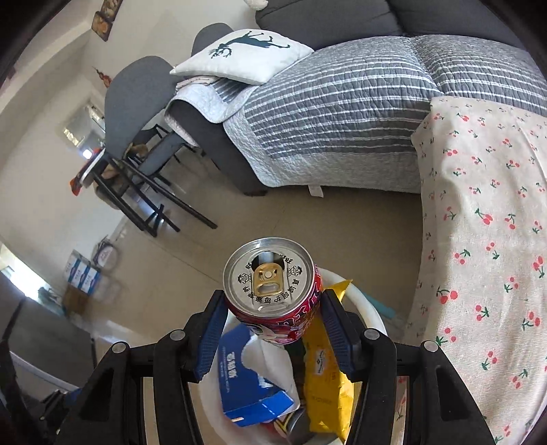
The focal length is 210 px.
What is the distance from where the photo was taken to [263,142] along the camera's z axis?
522 mm

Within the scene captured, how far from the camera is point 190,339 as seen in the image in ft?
0.239

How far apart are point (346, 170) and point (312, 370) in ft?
1.466

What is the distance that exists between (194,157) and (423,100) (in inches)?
86.76

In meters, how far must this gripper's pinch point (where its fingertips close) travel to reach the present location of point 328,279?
0.060

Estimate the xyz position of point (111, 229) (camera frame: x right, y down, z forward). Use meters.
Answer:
(-2.312, -0.166, 2.326)

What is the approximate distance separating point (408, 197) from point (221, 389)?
0.598 meters

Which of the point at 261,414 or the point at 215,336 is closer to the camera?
the point at 215,336

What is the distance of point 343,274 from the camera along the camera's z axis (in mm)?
497

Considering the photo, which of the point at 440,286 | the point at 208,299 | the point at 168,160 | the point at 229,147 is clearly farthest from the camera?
the point at 168,160

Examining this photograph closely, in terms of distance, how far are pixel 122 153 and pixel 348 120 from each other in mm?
788

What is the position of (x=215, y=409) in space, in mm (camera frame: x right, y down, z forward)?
(-59, 167, 153)

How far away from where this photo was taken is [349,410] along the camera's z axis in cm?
8.7

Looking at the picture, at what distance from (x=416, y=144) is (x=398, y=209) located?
0.264 meters

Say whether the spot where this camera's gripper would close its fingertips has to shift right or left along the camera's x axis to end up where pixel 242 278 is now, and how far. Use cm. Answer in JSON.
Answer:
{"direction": "left", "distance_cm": 1.8}

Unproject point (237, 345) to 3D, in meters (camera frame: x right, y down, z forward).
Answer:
(-0.036, 0.101, 0.184)

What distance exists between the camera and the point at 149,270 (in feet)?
3.634

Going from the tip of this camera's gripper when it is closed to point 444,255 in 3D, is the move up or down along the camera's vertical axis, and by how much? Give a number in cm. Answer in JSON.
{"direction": "up", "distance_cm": 2.6}

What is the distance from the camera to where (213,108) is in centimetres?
53.3

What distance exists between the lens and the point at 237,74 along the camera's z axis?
1.463 ft

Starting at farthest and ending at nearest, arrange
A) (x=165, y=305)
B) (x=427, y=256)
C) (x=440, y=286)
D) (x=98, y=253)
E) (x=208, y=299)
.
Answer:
(x=98, y=253)
(x=165, y=305)
(x=208, y=299)
(x=427, y=256)
(x=440, y=286)

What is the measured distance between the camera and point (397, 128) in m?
0.295

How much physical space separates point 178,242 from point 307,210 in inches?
29.40

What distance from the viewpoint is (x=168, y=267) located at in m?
0.982

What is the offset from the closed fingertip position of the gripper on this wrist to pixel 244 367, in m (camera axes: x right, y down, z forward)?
(-0.028, 0.076, 0.032)

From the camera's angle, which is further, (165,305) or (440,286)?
(165,305)
